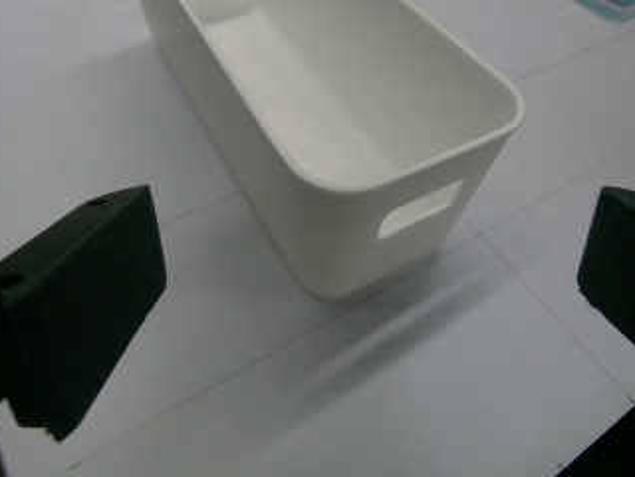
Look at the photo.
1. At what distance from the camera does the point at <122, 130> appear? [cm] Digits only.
27.8
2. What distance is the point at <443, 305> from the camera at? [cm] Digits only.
21.6
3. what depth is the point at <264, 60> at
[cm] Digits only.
31.6
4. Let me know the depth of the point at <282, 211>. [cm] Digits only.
17.7
